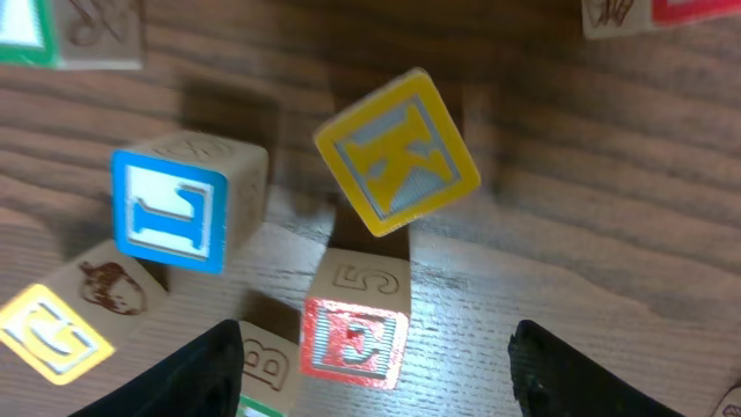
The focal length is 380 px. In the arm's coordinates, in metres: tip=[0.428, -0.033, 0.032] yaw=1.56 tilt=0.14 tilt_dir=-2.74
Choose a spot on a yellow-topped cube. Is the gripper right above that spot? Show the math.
Yellow-topped cube: pixel (389, 144)
Where the gripper would land: (372, 318)
Offset right in the picture ≈ 0.003 m
Offset up in the picture ≈ 0.049 m
Picture right, in the arm's axes = (cos(yaw), sin(yaw)) = (cos(1.56), sin(1.56)) = (0.011, 1.000)
Picture up, in the arm's axes = (-sin(yaw), cos(yaw)) = (-1.000, 0.011)
Move = offset right × picture right + offset up × picture up = 0.003 × (0.011, 1.000) + 0.049 × (-1.000, 0.011) = (-0.049, 0.004) m
Goal = tip + move = (0.428, -0.033) + (-0.049, 0.004) = (0.379, -0.029) m
Length of the move = √((-0.049)² + 0.004²) = 0.049 m
Lined up (within 0.02 m)? 0.049 ≥ 0.02, so no
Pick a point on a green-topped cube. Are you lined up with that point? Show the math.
Green-topped cube: pixel (60, 34)
Where the gripper would land: (372, 318)
Offset right in the picture ≈ -0.072 m
Offset up in the picture ≈ 0.072 m
Picture right, in the arm's axes = (cos(yaw), sin(yaw)) = (cos(1.56), sin(1.56)) = (0.011, 1.000)
Picture up, in the arm's axes = (-sin(yaw), cos(yaw)) = (-1.000, 0.011)
Move = offset right × picture right + offset up × picture up = -0.072 × (0.011, 1.000) + 0.072 × (-1.000, 0.011) = (-0.073, -0.071) m
Goal = tip + move = (0.428, -0.033) + (-0.073, -0.071) = (0.355, -0.104) m
Length of the move = √((-0.073)² + (-0.071)²) = 0.102 m
Lined up (within 0.02 m)? 0.102 ≥ 0.02, so no
